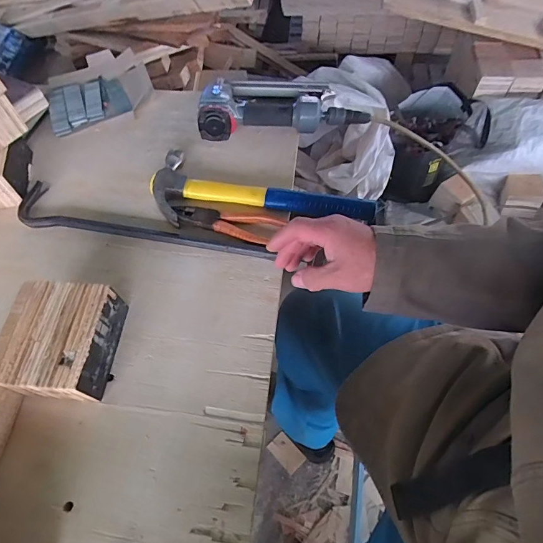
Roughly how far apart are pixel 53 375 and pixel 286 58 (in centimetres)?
133.5

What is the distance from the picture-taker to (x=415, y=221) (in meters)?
1.153

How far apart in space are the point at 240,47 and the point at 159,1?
1.689 feet

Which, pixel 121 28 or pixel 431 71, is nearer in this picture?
pixel 121 28

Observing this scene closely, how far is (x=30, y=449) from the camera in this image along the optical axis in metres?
0.384

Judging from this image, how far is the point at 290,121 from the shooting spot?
2.017 feet

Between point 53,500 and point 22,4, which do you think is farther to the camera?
point 22,4

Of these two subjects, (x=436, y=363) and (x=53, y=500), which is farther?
(x=436, y=363)

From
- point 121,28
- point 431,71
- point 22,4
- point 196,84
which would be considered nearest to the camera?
point 121,28

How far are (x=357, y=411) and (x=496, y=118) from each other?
106.4cm

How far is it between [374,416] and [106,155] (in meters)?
0.575

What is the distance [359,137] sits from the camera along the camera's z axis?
1026 millimetres

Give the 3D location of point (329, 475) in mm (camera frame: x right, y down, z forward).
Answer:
(145, 516, 931)

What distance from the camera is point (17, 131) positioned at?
0.544 metres

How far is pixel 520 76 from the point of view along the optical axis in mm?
1140

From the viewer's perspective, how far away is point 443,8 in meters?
0.990

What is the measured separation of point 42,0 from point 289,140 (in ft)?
4.037

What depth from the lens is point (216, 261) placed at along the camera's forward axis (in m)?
0.507

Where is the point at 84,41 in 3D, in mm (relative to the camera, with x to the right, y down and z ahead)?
(-548, -673, 1062)

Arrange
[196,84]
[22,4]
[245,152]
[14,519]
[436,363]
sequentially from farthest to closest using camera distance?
[22,4] > [196,84] > [245,152] > [436,363] > [14,519]

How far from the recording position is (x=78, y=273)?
500mm

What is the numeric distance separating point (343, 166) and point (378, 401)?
74.5 centimetres

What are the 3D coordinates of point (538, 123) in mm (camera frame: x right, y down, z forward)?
(761, -422, 1087)
